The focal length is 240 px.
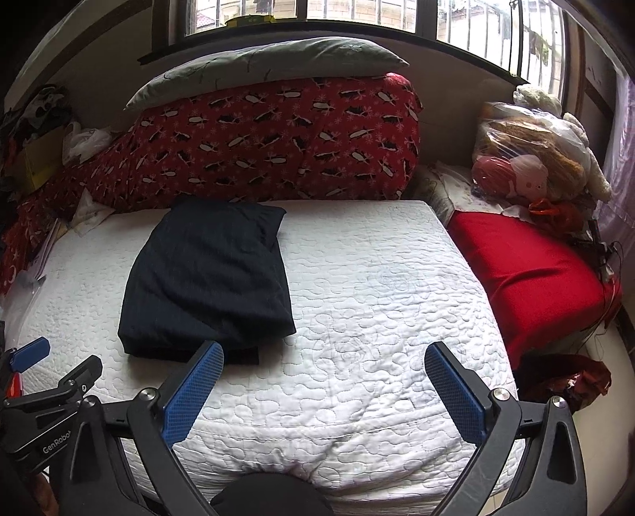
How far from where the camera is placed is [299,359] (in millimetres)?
264

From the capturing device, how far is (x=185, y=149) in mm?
476

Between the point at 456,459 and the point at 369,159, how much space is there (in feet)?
1.902

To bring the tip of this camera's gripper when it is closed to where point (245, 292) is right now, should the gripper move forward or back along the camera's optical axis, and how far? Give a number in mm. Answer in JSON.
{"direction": "forward", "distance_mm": 126}

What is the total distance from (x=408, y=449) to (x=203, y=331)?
0.250 metres

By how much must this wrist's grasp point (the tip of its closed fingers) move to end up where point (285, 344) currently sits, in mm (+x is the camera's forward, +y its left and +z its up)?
(145, 42, -49)

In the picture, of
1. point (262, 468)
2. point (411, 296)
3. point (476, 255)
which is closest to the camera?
point (262, 468)

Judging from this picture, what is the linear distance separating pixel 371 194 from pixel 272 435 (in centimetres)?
54.5

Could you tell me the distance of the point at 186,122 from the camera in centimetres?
43.1

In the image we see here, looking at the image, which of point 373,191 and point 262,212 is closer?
point 262,212

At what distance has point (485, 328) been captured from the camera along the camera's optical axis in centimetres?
29.1

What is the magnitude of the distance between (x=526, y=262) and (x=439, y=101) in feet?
2.058

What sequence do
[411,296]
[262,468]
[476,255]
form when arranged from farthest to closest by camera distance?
[476,255] → [411,296] → [262,468]

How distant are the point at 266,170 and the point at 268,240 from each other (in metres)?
0.287

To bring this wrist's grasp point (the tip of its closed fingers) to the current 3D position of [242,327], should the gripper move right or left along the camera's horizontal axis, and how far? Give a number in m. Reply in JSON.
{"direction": "left", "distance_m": 0.081}

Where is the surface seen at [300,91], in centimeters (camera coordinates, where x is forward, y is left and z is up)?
(41.6, 4.3, 38.2)

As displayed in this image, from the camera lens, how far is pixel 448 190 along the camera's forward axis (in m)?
0.610

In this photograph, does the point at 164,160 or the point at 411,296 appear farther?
the point at 164,160

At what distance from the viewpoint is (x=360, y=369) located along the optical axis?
254mm

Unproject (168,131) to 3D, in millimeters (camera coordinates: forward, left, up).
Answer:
(438, 371, 340)

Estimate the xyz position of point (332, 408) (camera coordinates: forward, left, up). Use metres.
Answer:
(0.226, -0.013, -0.143)

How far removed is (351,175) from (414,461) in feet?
1.832

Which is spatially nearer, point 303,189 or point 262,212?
point 262,212

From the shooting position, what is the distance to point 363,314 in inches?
12.03

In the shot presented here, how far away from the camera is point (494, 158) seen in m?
0.523

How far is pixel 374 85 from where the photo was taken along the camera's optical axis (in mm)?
410

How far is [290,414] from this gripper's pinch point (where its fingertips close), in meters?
0.148
